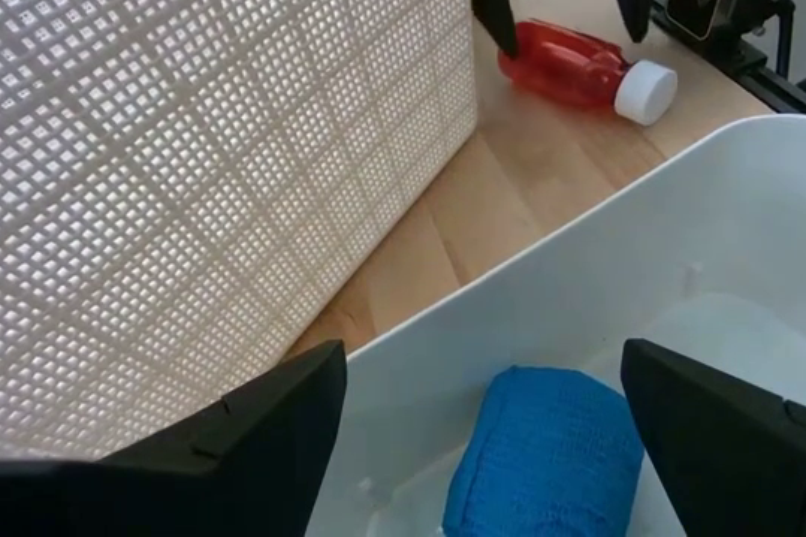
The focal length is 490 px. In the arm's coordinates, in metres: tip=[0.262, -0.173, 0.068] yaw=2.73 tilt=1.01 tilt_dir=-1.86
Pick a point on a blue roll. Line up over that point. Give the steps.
Blue roll: at (546, 449)
Spot straight below the gripper: (504, 421)
Gap right in the picture ≈ 0.012 m
Gap up in the picture ≈ -0.009 m
Picture right, in the arm's axes = (cos(yaw), sin(yaw)) = (cos(2.73), sin(2.73)) = (-0.916, 0.400)
Picture up, in the arm's axes = (-sin(yaw), cos(yaw)) = (-0.400, -0.916)
Move = gap right × picture right + gap up × picture up = 0.012 × (-0.916, 0.400) + (-0.009) × (-0.400, -0.916) = (-0.007, 0.013) m
Goal = tip + move = (0.262, -0.173) + (-0.007, 0.013) = (0.255, -0.160) m
Distance to move = √((-0.007)² + 0.013²) = 0.015 m
Lined up before the move (within 0.02 m)? 0.015 < 0.02, so yes
